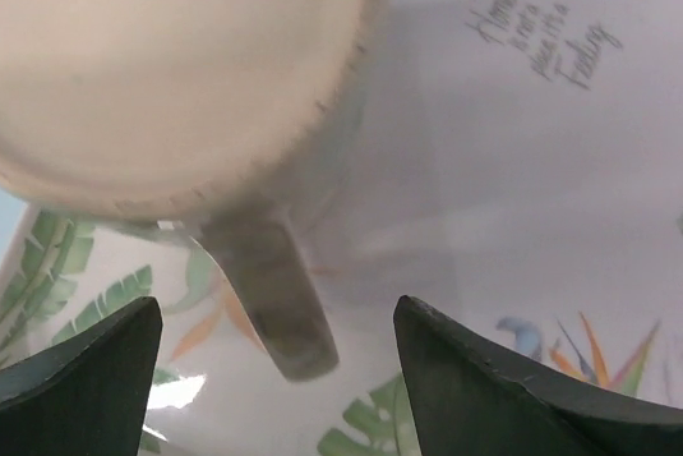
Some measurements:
Using the leaf-print tray seen at (511, 197) as the baseline, is the mug seen at (167, 92) closer to the camera or farther from it?

closer

In this wrist photo, which way must the leaf-print tray seen at (511, 197) be shifted sideways to sit at the horizontal centre?

left

The leaf-print tray seen at (511, 197) stays where it is. Does the mug seen at (167, 92) need to be moved left or right to reach it?

right

